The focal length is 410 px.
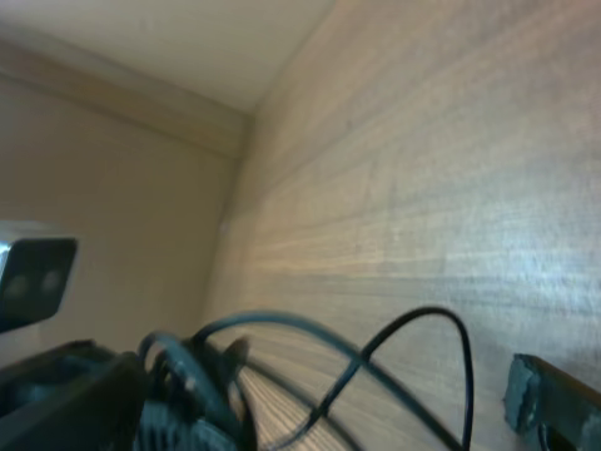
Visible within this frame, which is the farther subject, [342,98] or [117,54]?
[117,54]

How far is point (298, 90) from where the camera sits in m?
0.617

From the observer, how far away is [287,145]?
1.956 ft

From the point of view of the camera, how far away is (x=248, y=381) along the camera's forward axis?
0.488 meters

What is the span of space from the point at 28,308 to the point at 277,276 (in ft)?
1.058

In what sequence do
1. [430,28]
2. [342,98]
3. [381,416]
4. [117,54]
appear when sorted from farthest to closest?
[117,54] > [342,98] > [430,28] > [381,416]

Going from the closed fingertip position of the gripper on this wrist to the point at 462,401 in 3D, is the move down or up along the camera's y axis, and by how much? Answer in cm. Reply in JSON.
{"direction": "down", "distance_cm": 5.4}

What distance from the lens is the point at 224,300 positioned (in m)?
0.691

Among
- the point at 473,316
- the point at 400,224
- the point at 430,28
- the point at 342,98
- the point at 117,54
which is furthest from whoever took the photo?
the point at 117,54

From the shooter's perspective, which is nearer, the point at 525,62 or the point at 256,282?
the point at 525,62

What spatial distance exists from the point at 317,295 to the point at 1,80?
2.642ft

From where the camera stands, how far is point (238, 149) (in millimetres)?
941

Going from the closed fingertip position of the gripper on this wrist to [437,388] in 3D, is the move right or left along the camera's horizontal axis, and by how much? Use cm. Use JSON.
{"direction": "right", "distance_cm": 6.7}

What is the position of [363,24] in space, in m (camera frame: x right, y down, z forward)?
(0.072, -0.226, 0.449)

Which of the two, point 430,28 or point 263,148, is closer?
point 430,28

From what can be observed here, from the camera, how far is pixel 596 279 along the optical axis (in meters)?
0.153

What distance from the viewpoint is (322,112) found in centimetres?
49.9

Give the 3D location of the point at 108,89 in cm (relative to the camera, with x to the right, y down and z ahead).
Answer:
(-39.7, -28.2, 87.0)

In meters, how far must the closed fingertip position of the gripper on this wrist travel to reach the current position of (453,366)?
0.141

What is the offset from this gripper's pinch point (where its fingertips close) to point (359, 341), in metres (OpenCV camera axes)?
(0.037, 0.050, 0.200)

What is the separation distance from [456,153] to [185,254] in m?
0.728

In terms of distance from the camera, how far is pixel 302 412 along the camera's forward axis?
0.347m

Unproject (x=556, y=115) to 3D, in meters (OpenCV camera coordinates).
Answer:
(0.126, -0.054, 0.189)

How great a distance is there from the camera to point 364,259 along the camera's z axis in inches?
12.54

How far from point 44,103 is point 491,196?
89.4 cm

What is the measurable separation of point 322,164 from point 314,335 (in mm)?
189

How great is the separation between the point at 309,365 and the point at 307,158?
0.828 feet
